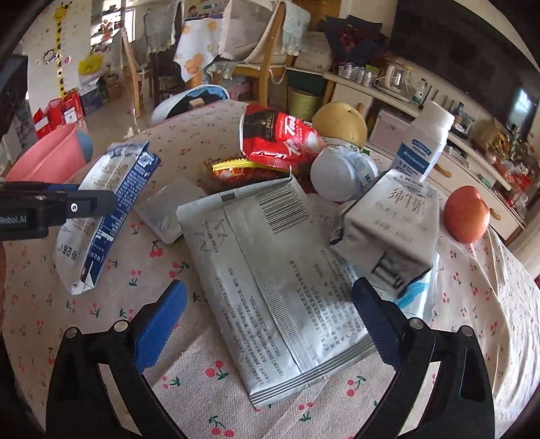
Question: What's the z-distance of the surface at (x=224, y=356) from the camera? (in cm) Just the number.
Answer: 11.0

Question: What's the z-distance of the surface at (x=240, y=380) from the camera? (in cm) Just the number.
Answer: 10.1

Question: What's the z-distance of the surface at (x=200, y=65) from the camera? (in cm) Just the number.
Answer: 96.2

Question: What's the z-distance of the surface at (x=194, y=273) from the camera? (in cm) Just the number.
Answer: 14.5

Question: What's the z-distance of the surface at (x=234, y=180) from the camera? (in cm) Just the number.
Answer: 15.4

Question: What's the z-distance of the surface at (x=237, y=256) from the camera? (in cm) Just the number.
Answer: 12.4

